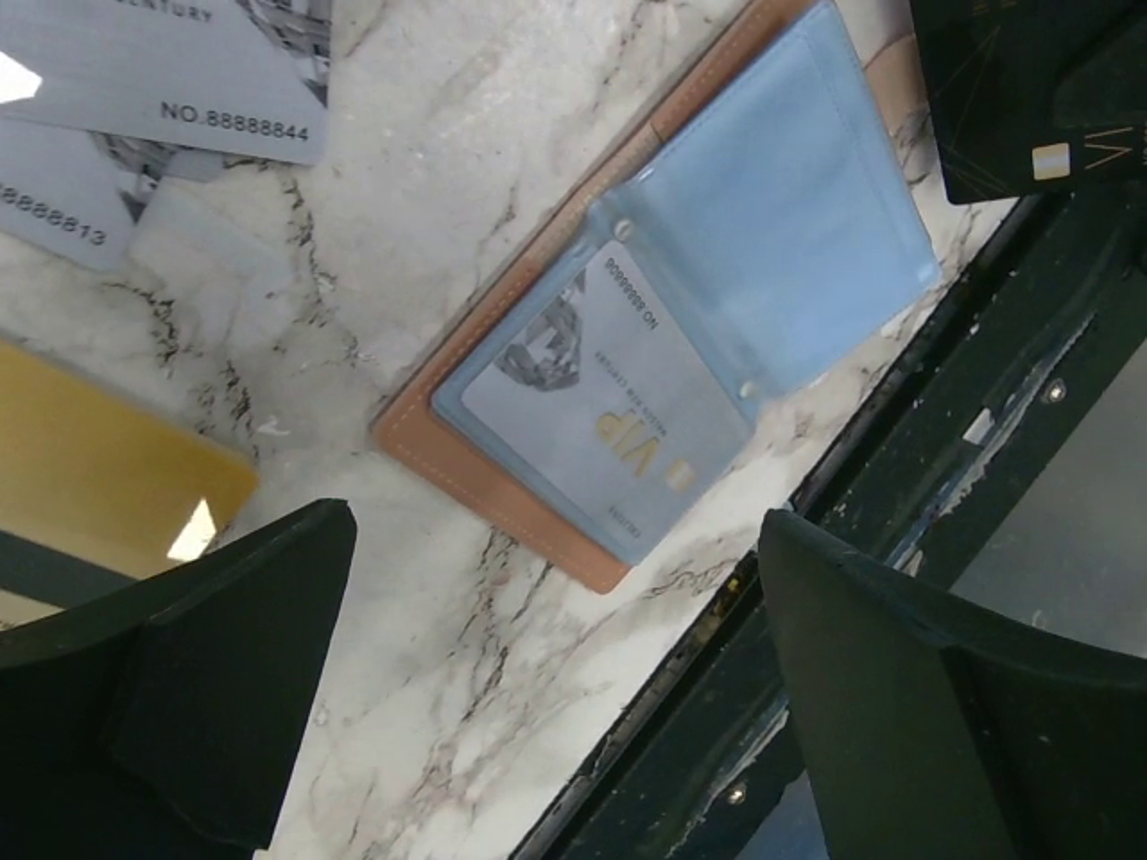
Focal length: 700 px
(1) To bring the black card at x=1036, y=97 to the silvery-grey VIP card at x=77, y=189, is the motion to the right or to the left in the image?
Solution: Left.
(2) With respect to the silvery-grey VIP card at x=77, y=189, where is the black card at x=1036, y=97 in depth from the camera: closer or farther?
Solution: Farther.
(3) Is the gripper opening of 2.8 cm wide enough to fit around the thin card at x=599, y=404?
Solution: No.
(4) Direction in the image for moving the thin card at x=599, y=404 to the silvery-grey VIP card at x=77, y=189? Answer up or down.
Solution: Up.
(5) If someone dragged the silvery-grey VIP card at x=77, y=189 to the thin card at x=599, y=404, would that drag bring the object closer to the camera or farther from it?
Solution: Farther.
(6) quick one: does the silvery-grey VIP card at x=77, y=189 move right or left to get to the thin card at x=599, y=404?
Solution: Right.
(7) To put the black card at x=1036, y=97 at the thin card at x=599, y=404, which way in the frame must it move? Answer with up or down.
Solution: Down.
